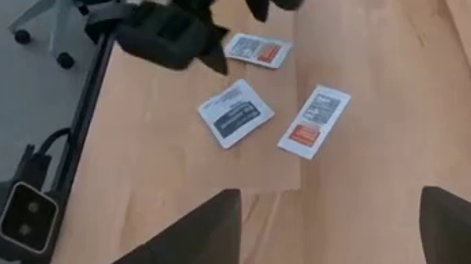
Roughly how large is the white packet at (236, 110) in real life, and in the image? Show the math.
Physical span ≈ 4.8 cm
Edge pixels: (211, 129), (257, 96)
Span in pixels = √((257 − 211)² + (129 − 96)²) = 57 px
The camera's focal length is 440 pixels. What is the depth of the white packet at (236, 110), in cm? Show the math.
Depth = focal length × physical span / span in pixels = 440 × 4.8 / 57 = 37.1 cm
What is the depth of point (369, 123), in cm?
33.3
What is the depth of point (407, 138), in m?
0.319
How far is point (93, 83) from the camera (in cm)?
43.6
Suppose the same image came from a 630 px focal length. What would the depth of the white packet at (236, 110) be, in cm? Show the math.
Depth = focal length × physical span / span in pixels = 630 × 4.8 / 57 = 53.1 cm
